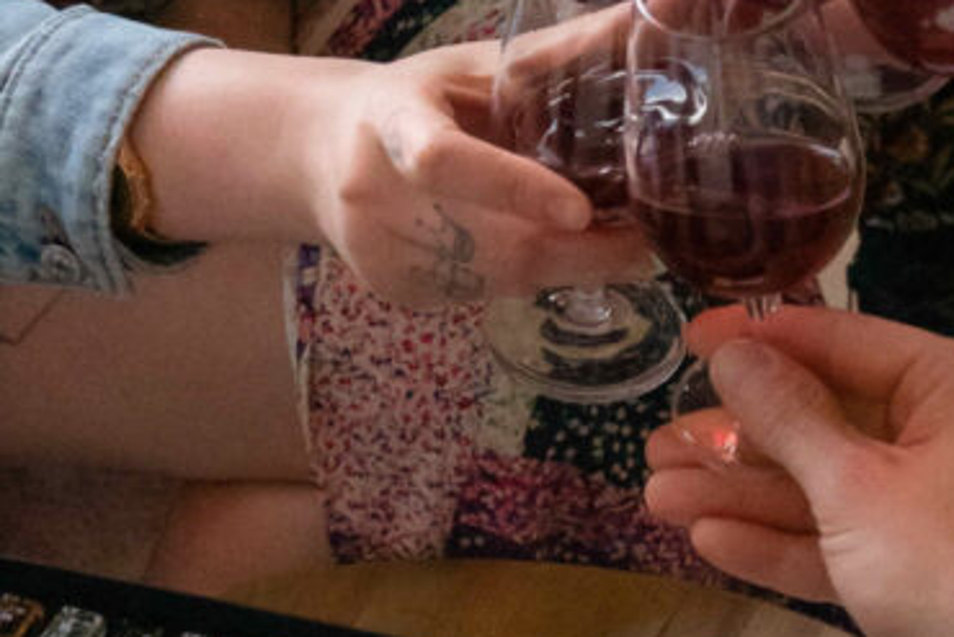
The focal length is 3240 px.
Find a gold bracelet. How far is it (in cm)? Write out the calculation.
Pixel: (132, 197)
Opposite edges: (125, 132), (143, 241)
Size in the image = √((143 − 125)² + (241 − 132)²) = 110 px
True size ≈ 3.5 cm
Distance = focal length × true size / size in the image = 3240 × 3.5 / 110 = 103.1 cm
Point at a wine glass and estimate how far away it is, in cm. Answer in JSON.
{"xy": [584, 130], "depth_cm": 96.9}
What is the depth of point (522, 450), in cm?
108.1
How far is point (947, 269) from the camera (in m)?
1.448
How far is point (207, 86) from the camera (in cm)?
102.5
